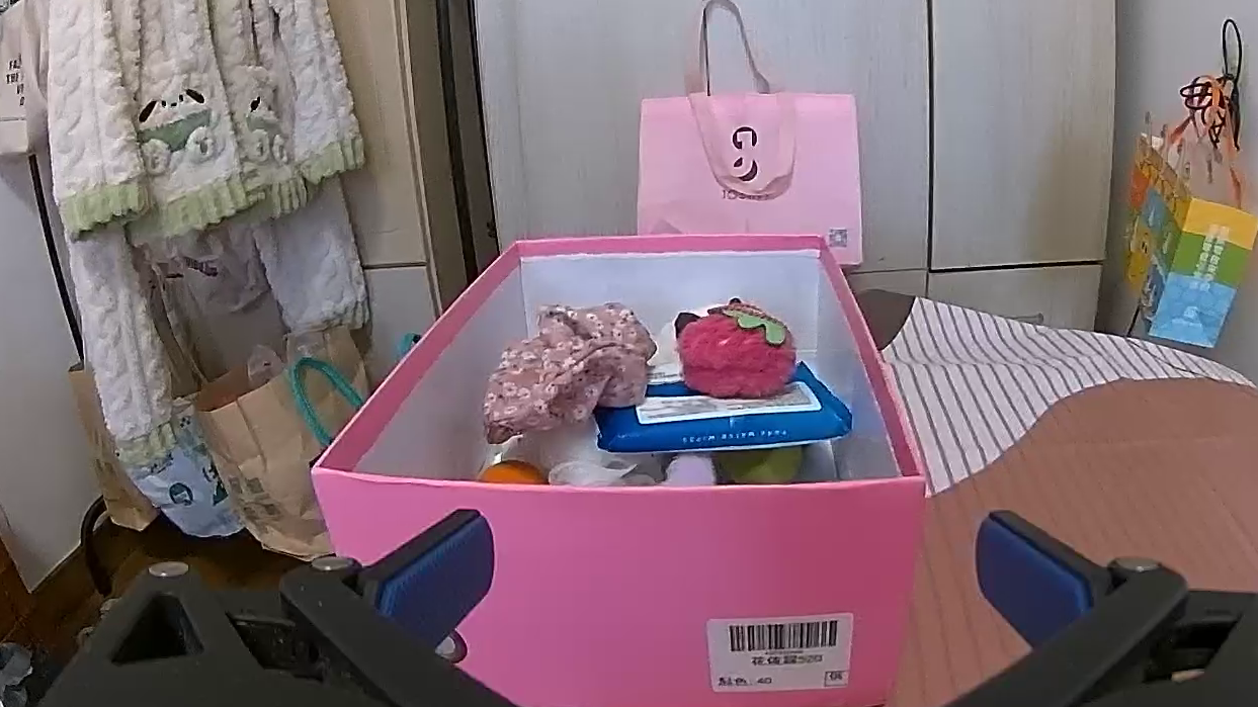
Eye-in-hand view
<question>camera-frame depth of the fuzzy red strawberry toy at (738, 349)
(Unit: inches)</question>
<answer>14.6 inches</answer>
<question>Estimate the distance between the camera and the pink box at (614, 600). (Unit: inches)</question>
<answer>9.4 inches</answer>
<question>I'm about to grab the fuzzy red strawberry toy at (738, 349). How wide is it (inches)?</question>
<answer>2.2 inches</answer>
